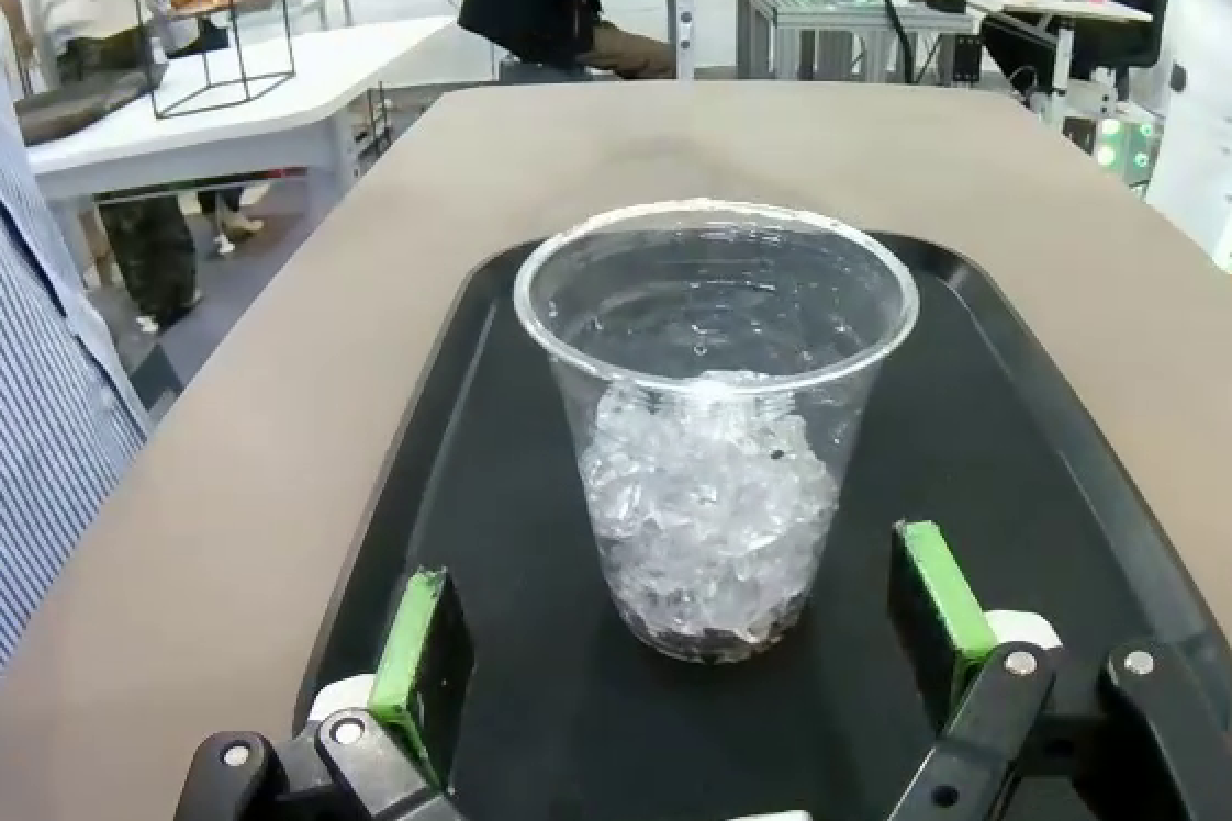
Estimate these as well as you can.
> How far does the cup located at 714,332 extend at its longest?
4.4 inches
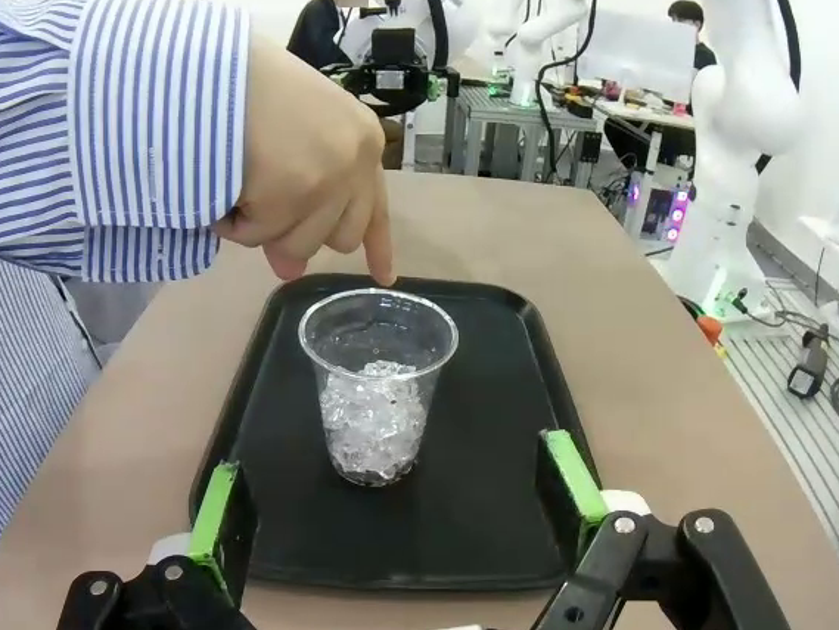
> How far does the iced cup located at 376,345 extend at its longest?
4.6 inches
